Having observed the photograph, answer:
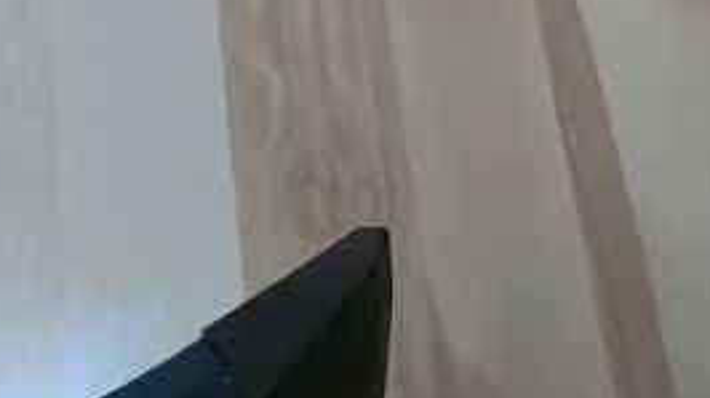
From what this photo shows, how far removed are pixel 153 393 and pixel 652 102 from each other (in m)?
0.20

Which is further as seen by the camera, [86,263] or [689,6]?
[689,6]

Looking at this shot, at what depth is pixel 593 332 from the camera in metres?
0.22

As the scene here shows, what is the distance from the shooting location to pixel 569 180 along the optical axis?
0.765 feet

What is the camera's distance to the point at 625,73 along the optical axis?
24.1 centimetres

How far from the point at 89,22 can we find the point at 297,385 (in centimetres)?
19.1

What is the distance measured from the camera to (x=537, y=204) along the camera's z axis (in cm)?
23.1

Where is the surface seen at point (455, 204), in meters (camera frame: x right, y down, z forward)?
(0.027, 0.001, 0.231)

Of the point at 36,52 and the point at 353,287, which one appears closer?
the point at 353,287

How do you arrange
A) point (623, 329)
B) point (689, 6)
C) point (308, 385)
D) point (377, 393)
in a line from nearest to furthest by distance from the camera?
1. point (308, 385)
2. point (377, 393)
3. point (623, 329)
4. point (689, 6)

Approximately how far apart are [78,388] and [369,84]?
104 mm

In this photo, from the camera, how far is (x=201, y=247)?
0.743 ft

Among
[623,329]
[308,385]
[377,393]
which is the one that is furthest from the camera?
[623,329]

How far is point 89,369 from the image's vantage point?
0.22 metres

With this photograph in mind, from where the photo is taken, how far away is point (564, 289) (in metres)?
0.23

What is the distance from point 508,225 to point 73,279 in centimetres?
10.9

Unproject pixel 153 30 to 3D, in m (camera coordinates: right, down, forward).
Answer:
(-0.053, -0.046, 0.239)

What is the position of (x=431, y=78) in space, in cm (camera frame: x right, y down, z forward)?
(2.2, -3.3, 23.9)

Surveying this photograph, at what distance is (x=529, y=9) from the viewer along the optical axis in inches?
9.63

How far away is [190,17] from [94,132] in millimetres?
40

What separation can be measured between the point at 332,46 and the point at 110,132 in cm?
6.2

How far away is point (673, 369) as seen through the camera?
222mm

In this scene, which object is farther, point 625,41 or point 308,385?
point 625,41
